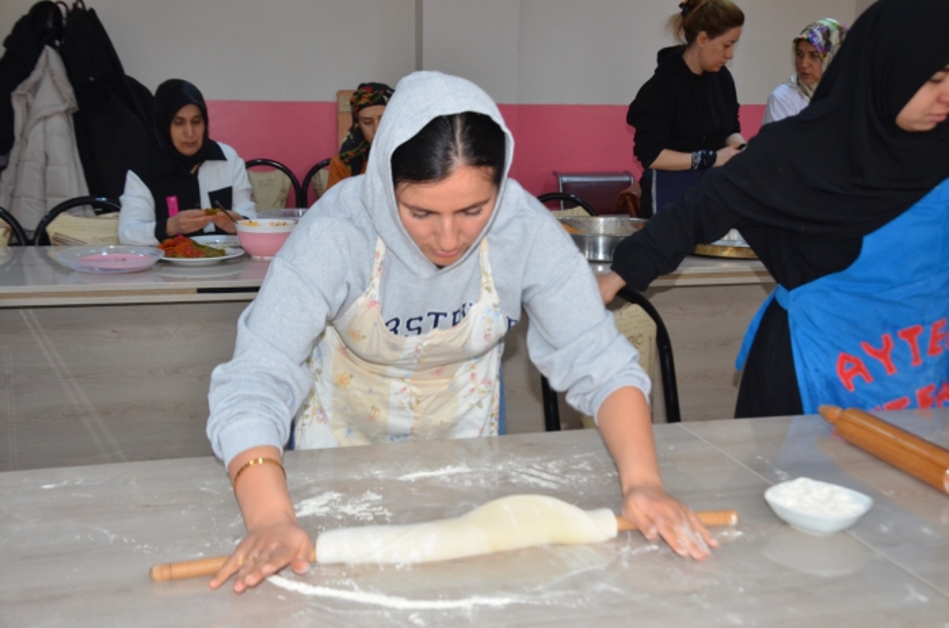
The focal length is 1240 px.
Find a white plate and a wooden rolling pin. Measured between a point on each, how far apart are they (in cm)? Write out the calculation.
White plate: at (109, 258), depth: about 279.0 cm
Wooden rolling pin: at (217, 563), depth: about 143.5 cm
Difference across the image: about 66.6 cm
Depth difference = 279.0 - 143.5 = 135.5 cm
Total distance = sqrt(difference across the image^2 + depth difference^2) = sqrt(66.6^2 + 135.5^2) = 151.0 cm
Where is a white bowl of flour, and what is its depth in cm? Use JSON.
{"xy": [816, 505], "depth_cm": 157.7}
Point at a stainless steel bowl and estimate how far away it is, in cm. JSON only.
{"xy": [601, 233], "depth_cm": 295.1}
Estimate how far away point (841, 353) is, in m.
2.019
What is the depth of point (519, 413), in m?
2.991
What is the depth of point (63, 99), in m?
4.169
